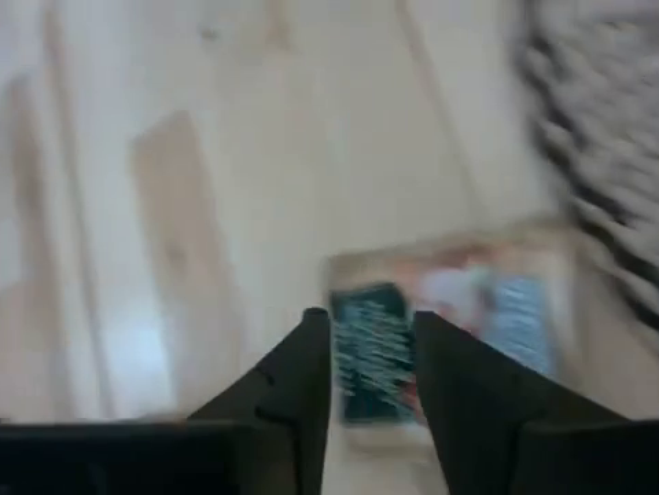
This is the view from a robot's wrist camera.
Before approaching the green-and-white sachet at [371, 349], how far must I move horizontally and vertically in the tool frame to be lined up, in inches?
right: 0.1 in, down: 1.0 in
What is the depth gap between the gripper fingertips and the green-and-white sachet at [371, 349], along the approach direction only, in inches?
1.1 in
